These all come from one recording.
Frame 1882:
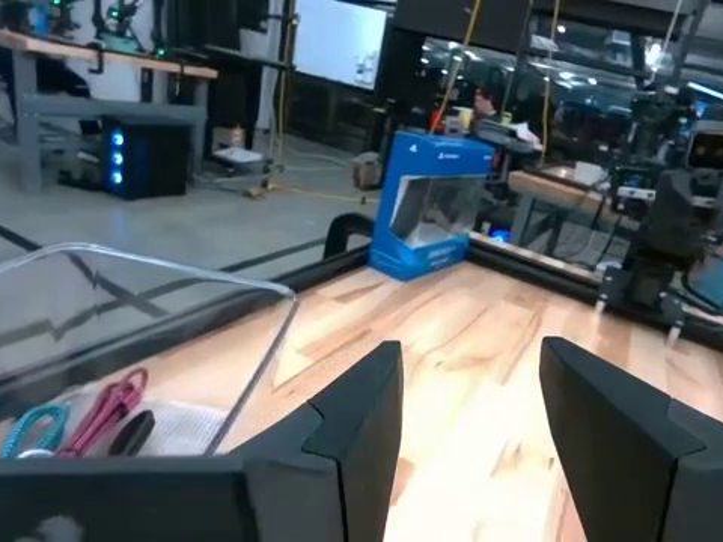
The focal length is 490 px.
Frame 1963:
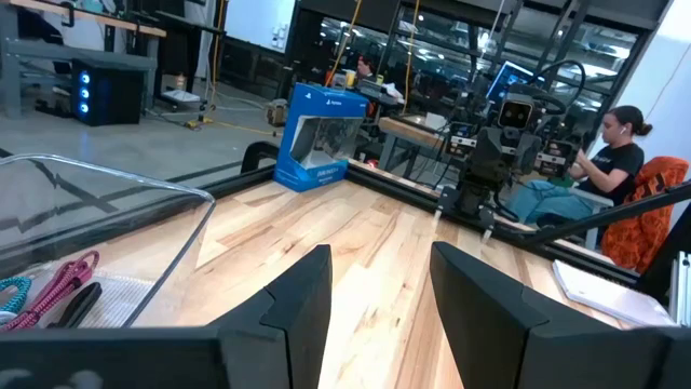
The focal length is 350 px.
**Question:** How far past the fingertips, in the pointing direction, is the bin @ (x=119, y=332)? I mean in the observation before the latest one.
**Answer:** about 0.237 meters

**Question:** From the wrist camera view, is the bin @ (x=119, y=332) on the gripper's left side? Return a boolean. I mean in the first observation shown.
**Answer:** true

